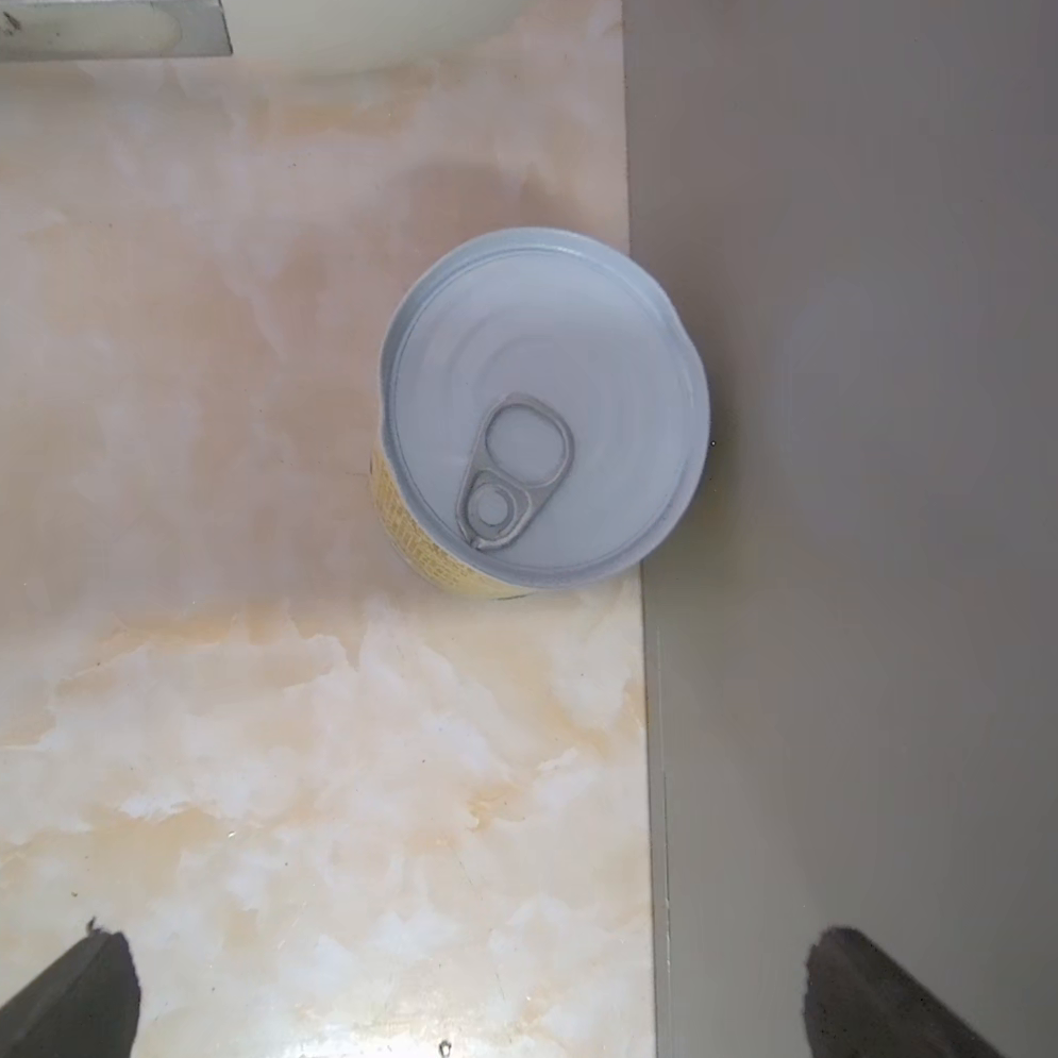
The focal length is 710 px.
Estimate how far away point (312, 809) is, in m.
0.199
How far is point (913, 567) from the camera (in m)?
0.115
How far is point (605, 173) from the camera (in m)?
0.228
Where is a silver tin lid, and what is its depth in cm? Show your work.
Position in the image: (540, 360)
Edge pixels: (545, 229), (545, 587)
Size in pixels = 587 − 229 = 358 px
Physical size ≈ 7.4 cm
Distance = focal length × physical size / size in pixels = 710 × 7.4 / 358 = 14.7 cm
